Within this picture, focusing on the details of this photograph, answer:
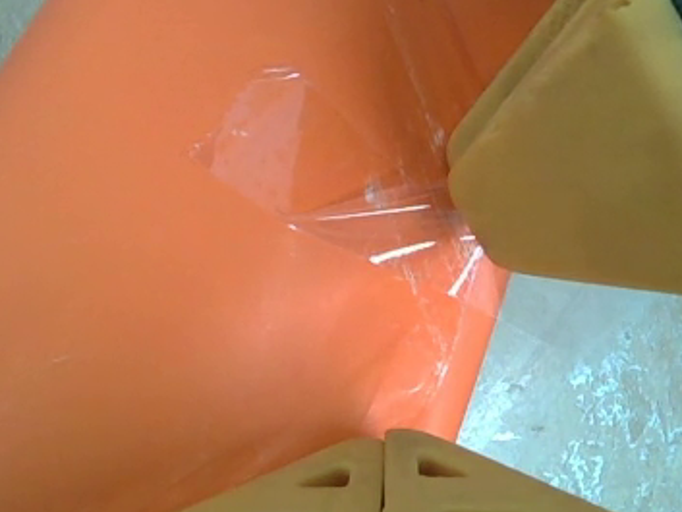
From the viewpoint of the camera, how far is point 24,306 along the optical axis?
83 millimetres

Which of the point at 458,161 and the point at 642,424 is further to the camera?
the point at 642,424

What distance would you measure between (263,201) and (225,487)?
0.03 metres

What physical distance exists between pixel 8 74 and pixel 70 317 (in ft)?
0.10

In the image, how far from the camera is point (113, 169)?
0.09 m

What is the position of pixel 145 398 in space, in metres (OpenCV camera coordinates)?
(-0.021, 0.016, 0.086)

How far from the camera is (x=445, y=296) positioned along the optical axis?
10.2 centimetres

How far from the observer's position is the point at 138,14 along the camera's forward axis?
93 mm

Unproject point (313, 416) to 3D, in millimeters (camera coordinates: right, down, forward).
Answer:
(-3, 19, 93)

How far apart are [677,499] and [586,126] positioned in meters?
0.28

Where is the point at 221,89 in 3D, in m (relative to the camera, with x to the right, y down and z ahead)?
(-0.015, -0.021, 0.094)

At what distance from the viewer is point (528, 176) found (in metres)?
0.08

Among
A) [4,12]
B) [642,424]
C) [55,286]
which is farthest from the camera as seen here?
[642,424]

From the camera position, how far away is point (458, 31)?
11.1cm

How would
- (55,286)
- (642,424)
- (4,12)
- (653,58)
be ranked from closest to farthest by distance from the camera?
(653,58)
(55,286)
(4,12)
(642,424)

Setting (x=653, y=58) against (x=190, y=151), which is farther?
(x=190, y=151)

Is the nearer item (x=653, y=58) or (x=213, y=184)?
(x=653, y=58)

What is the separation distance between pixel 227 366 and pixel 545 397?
8.68 inches

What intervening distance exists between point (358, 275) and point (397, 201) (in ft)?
0.04

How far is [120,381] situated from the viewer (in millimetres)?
85

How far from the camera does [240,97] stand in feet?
0.31

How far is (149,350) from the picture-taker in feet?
0.28

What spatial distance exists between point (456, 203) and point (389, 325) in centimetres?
1.8
